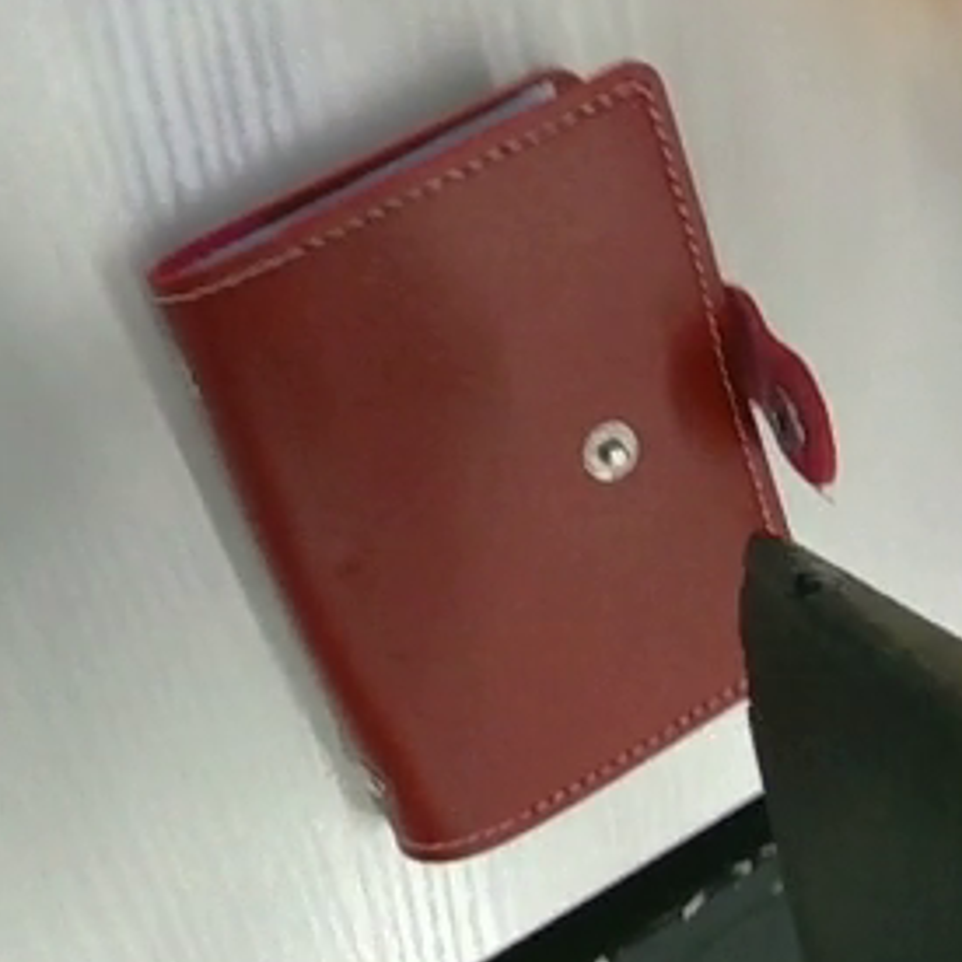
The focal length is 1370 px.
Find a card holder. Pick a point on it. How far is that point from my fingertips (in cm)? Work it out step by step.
Where the fingertips would meet: pixel (341, 577), depth: about 14.9 cm
Card holder: pixel (481, 372), depth: about 19.3 cm
Forward = object depth - fingertip depth = 19.3 - 14.9 = 4.4 cm
Right of the fingertips: about 2.0 cm
Down from the fingertips: about -2.3 cm
Total distance = sqrt(forward^2 + right^2 + down^2) = sqrt(4.4^2 + 2.0^2 + (-2.3)^2) = 5.4 cm
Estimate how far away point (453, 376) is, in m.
0.192
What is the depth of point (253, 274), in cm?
17.7
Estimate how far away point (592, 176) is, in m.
0.191
